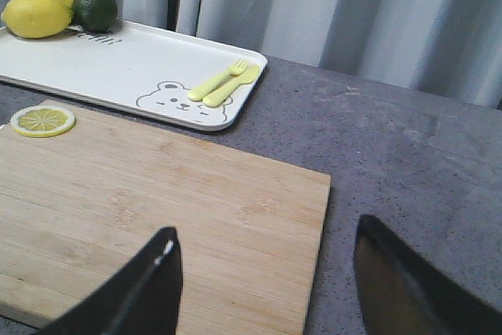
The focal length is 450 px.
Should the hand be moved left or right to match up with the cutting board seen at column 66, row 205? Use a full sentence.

To bring the tool in line with the cutting board seen at column 66, row 205, nudge it left.

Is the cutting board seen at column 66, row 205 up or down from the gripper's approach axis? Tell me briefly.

It's down.

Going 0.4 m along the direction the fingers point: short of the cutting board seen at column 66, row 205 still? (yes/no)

No.

